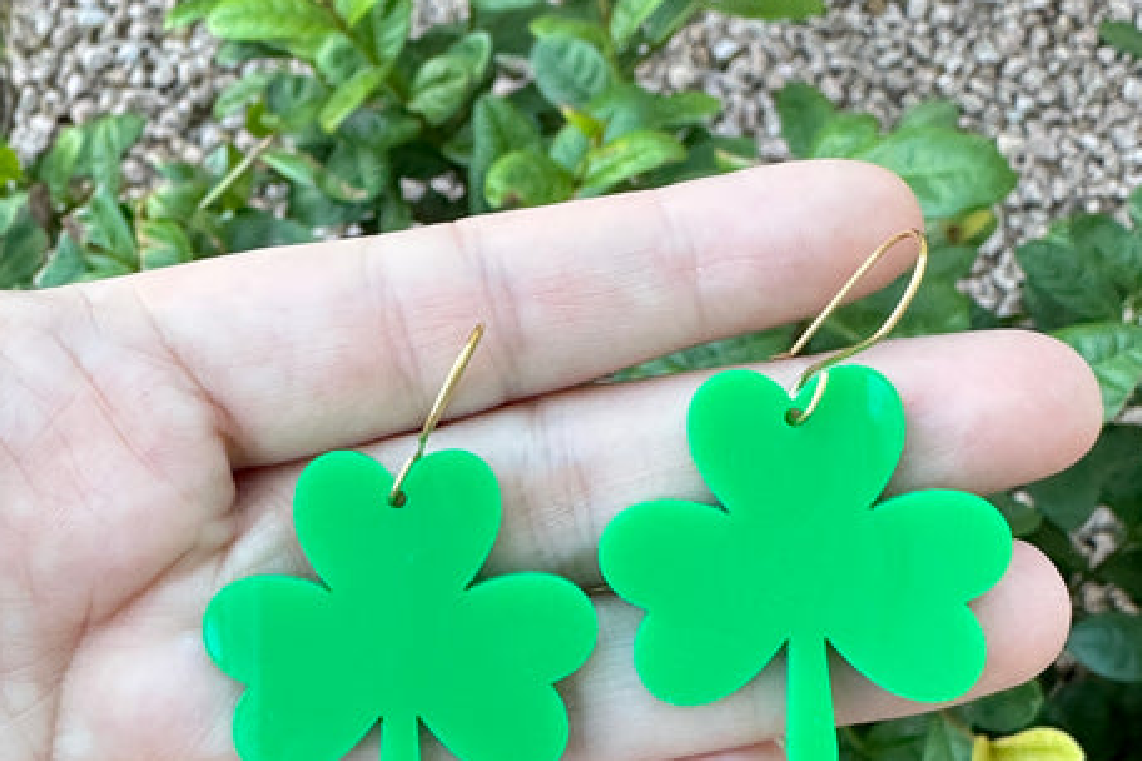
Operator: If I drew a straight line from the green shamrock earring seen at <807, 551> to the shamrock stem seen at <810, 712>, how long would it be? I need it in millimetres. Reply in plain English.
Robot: Approximately 15 millimetres.
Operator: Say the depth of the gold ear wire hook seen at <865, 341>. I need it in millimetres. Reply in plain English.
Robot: The depth is 213 millimetres.
